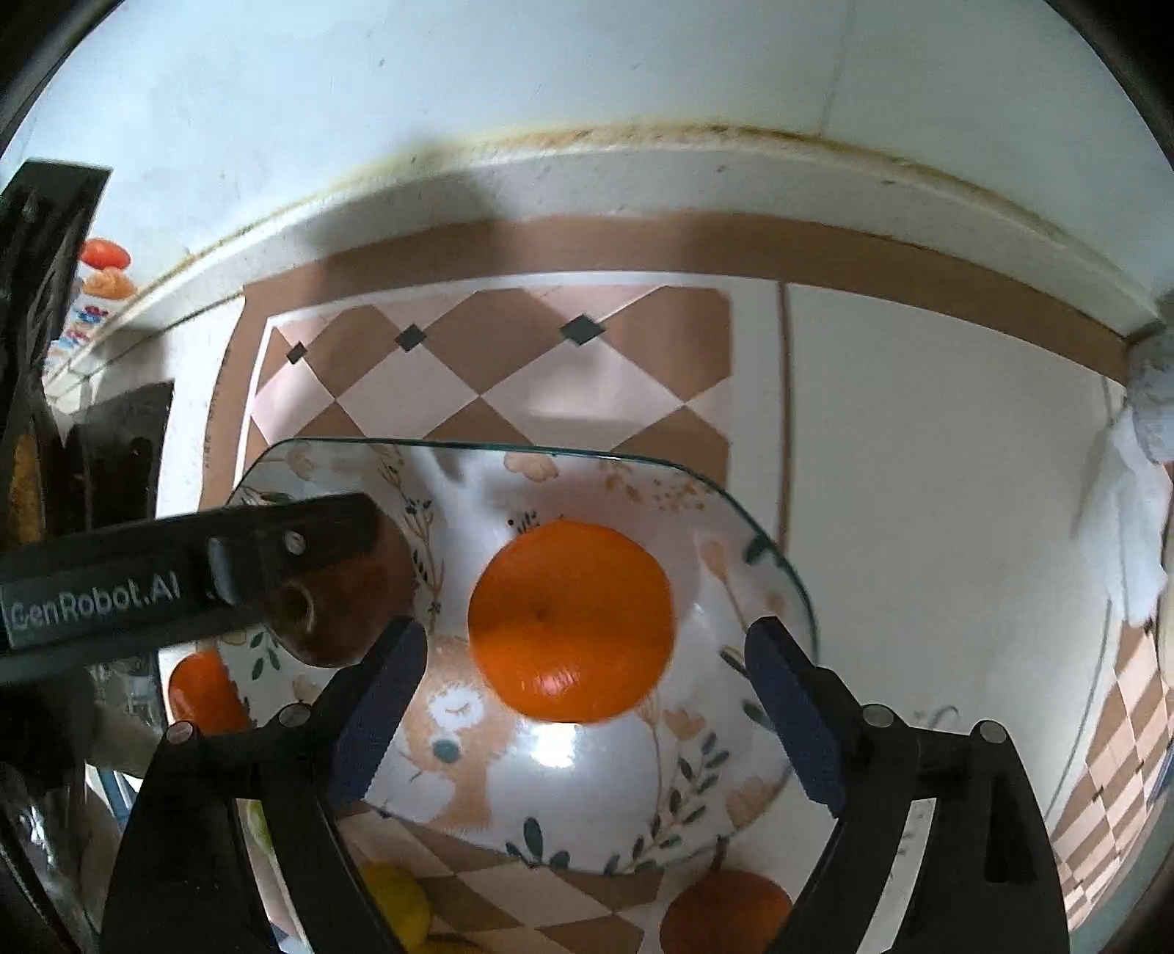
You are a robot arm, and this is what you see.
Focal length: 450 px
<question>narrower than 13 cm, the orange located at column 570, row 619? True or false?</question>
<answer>true</answer>
